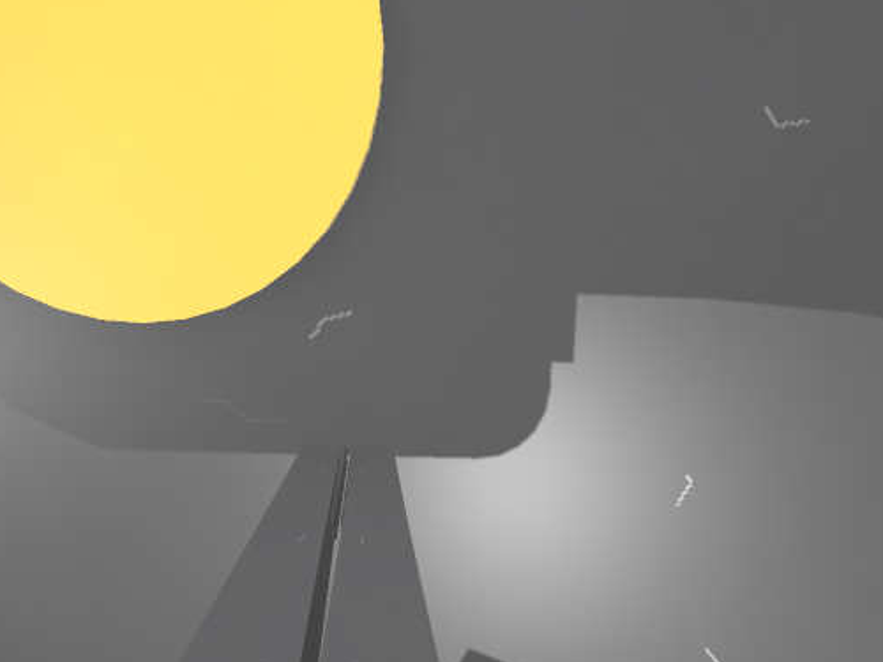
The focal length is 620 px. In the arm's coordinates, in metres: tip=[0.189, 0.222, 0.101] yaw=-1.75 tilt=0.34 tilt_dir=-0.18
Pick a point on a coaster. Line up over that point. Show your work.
Coaster: pixel (112, 96)
Where the gripper would land: (362, 403)
Offset right in the picture ~ -0.040 m
Offset up in the picture ~ 0.053 m
Picture right, in the arm's axes = (cos(yaw), sin(yaw)) = (cos(-1.75), sin(-1.75)) = (-0.178, -0.984)
Picture up, in the arm's axes = (-sin(yaw), cos(yaw)) = (0.984, -0.178)
Move = offset right * picture right + offset up * picture up = -0.040 * (-0.178, -0.984) + 0.053 * (0.984, -0.178) = (0.059, 0.030) m
Target = tip + move = (0.189, 0.222) + (0.059, 0.030) = (0.248, 0.252) m
Distance to move = sqrt(0.059**2 + 0.030**2) = 0.066 m
Lined up already (within 0.02 m)? 0.066 >= 0.02, so no
